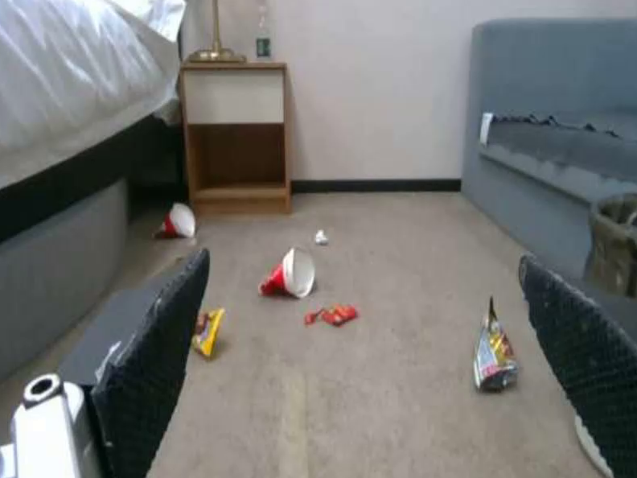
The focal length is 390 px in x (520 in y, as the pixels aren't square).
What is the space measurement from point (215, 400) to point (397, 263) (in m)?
0.646

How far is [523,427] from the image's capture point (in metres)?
0.580

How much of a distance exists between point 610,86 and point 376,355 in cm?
149.0

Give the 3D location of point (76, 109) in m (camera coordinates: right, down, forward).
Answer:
(-0.477, -0.191, 0.776)

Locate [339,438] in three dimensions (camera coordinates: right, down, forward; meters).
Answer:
(0.030, 0.218, 0.562)

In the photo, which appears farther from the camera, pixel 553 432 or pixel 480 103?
pixel 480 103

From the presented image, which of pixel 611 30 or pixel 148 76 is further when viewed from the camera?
pixel 611 30

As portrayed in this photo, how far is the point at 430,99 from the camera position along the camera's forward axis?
1738mm

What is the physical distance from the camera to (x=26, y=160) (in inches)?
25.93

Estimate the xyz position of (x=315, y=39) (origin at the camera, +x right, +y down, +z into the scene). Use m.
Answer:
(-0.011, -0.611, 1.650)

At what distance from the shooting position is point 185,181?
66.57 inches

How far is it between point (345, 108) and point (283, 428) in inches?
52.11

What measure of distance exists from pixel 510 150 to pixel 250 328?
94.6cm

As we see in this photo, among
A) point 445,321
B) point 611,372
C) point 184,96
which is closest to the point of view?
point 611,372

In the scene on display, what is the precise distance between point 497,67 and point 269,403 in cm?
143.2

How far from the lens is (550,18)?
1.567m

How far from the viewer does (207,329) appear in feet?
2.436

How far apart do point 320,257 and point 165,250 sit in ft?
1.560

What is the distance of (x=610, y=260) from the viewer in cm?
47.4

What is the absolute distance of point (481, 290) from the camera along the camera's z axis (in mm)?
985

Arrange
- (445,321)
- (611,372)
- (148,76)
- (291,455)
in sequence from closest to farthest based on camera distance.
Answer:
1. (611,372)
2. (291,455)
3. (445,321)
4. (148,76)

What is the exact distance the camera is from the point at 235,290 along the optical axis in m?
0.965

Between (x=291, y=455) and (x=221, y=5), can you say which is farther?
(x=221, y=5)
